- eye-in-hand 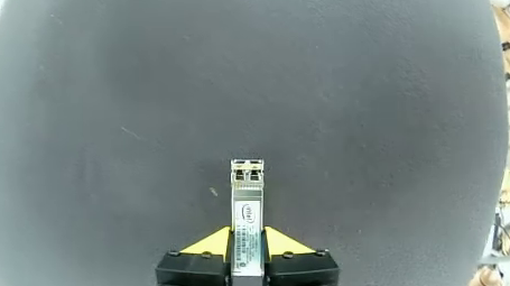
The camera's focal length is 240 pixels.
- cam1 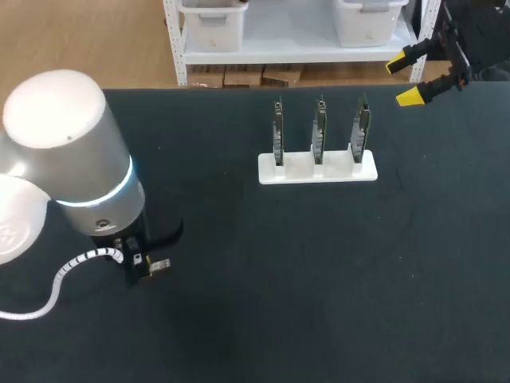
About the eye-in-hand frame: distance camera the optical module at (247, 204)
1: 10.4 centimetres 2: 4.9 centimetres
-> 1
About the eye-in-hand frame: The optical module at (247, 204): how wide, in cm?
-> 1.4 centimetres
